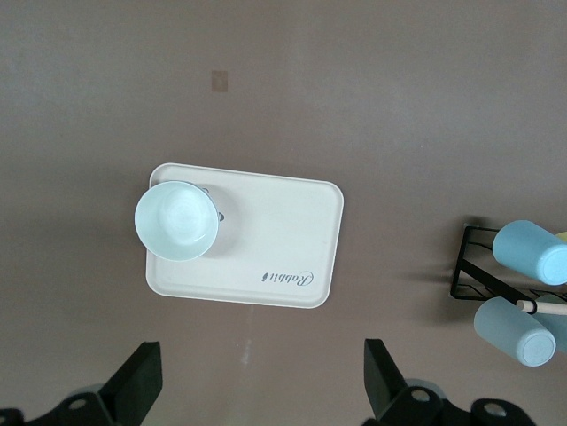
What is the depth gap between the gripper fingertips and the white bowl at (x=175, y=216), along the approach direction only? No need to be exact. 37 centimetres.
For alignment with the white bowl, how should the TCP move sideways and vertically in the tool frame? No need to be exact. 16 centimetres to the left, then 3 centimetres up.
